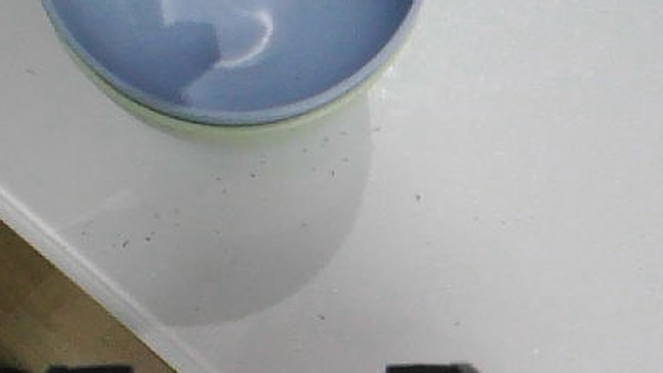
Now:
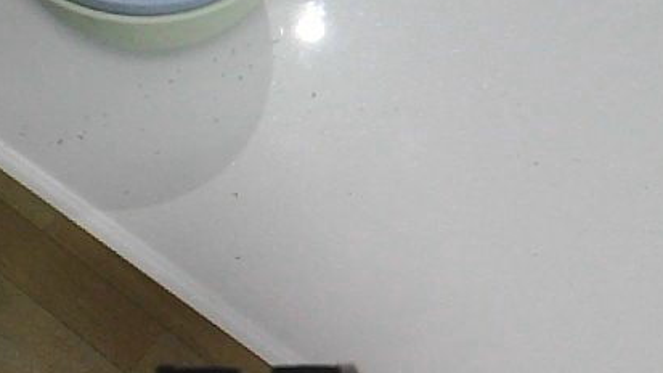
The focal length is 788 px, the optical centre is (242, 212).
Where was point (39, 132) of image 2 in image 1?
[103, 231]
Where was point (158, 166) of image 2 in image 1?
[234, 277]
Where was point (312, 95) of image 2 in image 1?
[414, 198]
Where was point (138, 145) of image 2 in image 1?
[213, 251]
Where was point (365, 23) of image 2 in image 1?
[480, 111]
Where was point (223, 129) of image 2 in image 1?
[311, 235]
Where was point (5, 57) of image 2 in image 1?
[70, 140]
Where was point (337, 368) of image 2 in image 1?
on the gripper
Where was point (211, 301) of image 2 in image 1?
out of view
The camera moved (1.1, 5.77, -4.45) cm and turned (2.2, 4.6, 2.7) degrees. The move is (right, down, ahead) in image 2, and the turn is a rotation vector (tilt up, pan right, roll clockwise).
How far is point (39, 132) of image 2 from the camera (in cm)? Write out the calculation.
Match in image 1: (103, 231)
Lens distortion: small
Without the rotation = (103, 231) rotated by (-2.2, -4.6, -2.7) degrees = (38, 270)
Parallax in y = 270 - 132 = 138 px
Pixels from centre = 270 - 212 = 58 px
Depth = (focal length * move down - pixels from centre * move ahead) / parallax = (788 * 5.77 - 58 * (-4.45)) / 138 = (4546.76 - (-258.1)) / 138 = 4804.86 / 138 = 34.8 cm
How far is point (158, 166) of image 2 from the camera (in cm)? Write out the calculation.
Match in image 1: (234, 277)
Lens distortion: small
Without the rotation = (234, 277) rotated by (-2.2, -4.6, -2.7) degrees = (174, 310)
Parallax in y = 310 - 166 = 144 px
Pixels from centre = 310 - 212 = 98 px
Depth = (focal length * move down - pixels from centre * move ahead) / parallax = (788 * 5.77 - 98 * (-4.45)) / 144 = (4546.76 - (-436.1)) / 144 = 4982.86 / 144 = 34.6 cm
